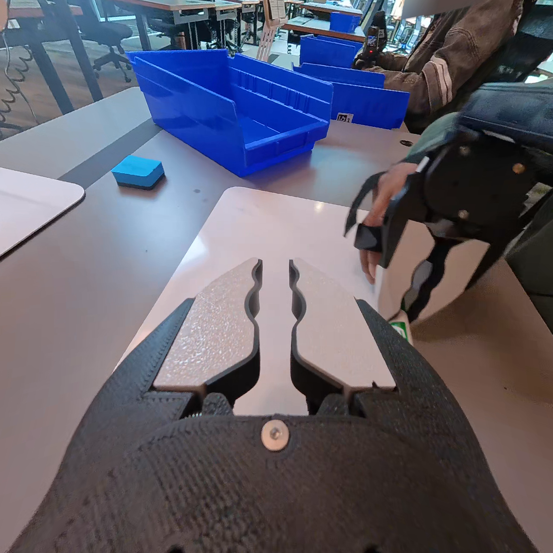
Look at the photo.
<question>Report the depth value at the surface at (329, 133). I need it in inches.</question>
<answer>About 20.7 inches</answer>
<question>Report the depth value at the grey table at pixel (90, 269). I need it in inches.</question>
<answer>About 9.0 inches</answer>
<question>Report the depth value at the brown jacket at pixel (448, 60). I need it in inches.</question>
<answer>About 28.8 inches</answer>
